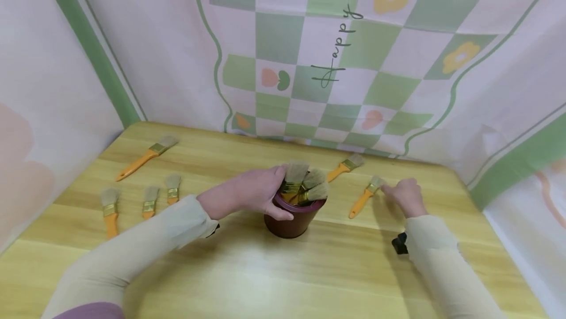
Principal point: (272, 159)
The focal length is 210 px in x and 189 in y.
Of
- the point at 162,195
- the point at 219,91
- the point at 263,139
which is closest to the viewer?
the point at 162,195

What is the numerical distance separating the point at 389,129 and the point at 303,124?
0.220 meters

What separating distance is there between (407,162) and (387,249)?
345 mm

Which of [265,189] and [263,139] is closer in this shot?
[265,189]

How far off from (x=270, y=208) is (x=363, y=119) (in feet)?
1.153

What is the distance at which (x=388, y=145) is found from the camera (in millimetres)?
591

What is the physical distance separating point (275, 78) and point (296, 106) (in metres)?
0.091

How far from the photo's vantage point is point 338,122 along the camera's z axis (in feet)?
1.772

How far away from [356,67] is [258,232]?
429 millimetres

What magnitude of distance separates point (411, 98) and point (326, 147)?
0.869 feet

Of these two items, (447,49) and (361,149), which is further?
(361,149)

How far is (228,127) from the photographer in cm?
65.1

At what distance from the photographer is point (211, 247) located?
1.367 feet

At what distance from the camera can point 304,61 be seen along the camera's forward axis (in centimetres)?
41.6

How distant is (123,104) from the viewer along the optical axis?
22.37 inches

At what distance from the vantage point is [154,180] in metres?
0.504

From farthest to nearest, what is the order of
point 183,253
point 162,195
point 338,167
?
point 338,167
point 162,195
point 183,253

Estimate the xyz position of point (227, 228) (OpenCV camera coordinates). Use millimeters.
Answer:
(-94, 162, 445)

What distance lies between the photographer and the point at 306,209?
35.7cm

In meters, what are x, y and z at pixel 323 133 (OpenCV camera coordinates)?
(0.141, -0.081, 0.583)

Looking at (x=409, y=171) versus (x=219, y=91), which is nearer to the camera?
(x=219, y=91)

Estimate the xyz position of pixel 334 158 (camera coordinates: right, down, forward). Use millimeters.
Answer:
(184, -3, 623)

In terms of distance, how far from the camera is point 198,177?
52.6 centimetres
